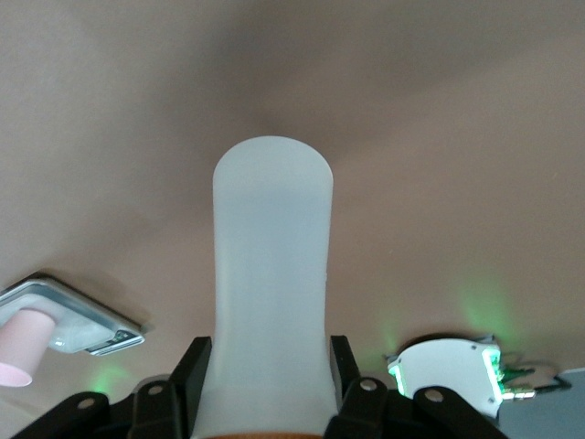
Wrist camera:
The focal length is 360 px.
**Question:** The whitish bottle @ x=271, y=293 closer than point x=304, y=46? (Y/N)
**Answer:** Y.

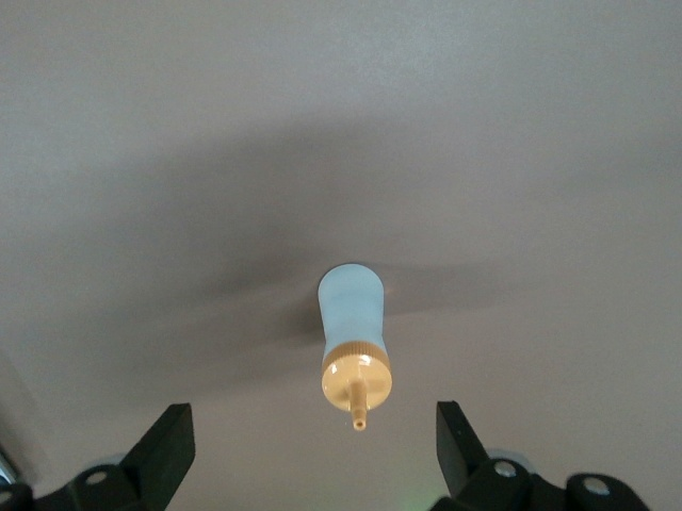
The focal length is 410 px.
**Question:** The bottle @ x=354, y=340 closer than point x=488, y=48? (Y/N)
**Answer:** Y.

